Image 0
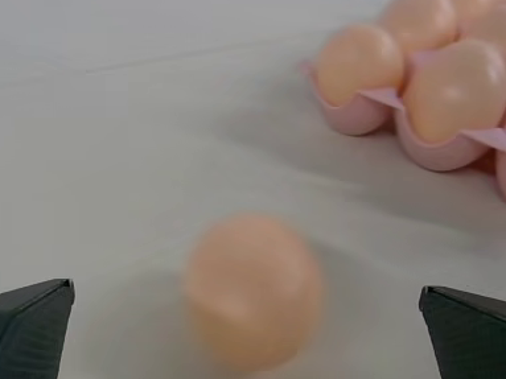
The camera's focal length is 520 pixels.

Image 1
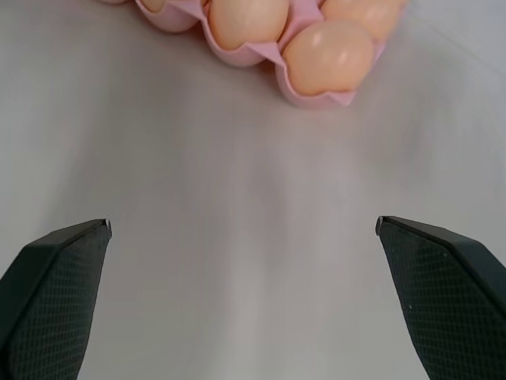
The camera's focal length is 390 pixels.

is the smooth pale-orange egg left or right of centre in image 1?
Right
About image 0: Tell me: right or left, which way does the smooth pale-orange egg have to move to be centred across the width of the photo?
Left
